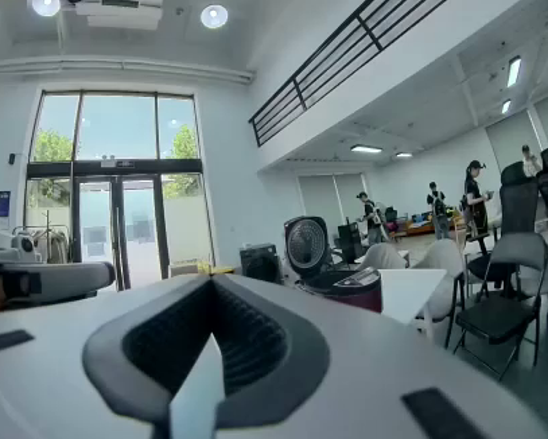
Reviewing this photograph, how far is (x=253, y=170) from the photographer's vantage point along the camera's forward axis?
4.52 metres

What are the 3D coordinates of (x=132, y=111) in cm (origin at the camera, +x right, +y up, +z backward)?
(-293.7, 226.5, -319.0)

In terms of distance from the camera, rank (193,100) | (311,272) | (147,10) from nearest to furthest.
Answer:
(311,272), (147,10), (193,100)

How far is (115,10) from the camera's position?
5.184 feet

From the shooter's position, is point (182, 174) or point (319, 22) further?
point (182, 174)

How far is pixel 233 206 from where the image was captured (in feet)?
13.64

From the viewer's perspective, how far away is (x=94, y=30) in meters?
1.93

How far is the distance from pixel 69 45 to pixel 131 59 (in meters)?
1.59

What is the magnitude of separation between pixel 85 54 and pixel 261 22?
4.01m

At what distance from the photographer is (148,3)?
1831 millimetres

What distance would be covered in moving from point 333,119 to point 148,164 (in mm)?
3402

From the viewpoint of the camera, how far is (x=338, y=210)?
6218mm

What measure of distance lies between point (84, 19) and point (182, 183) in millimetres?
4200

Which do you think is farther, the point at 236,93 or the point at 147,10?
the point at 236,93

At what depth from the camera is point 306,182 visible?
554.0cm

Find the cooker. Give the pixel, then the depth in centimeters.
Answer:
(335,274), 103.6 centimeters

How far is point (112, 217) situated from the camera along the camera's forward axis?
9.660ft

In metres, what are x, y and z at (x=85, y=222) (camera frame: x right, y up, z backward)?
(-3.270, -0.221, -2.644)
